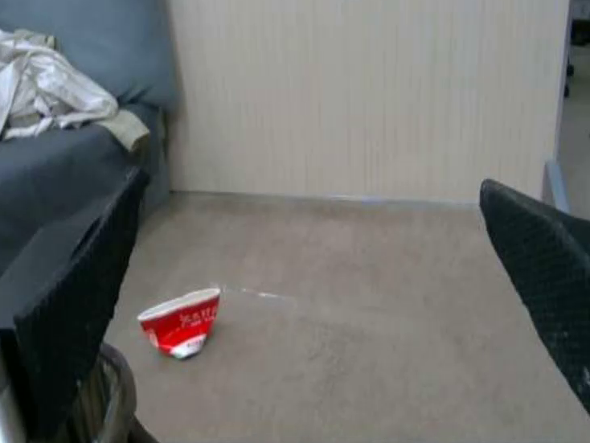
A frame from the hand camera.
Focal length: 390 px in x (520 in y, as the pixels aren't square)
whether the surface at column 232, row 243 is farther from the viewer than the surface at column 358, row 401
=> Yes
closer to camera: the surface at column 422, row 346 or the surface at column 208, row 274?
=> surface at column 422, row 346
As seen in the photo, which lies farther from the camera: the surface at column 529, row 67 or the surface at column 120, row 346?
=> surface at column 529, row 67
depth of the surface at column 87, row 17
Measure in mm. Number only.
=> 1115
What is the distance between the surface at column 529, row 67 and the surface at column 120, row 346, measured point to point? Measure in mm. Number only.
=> 1087
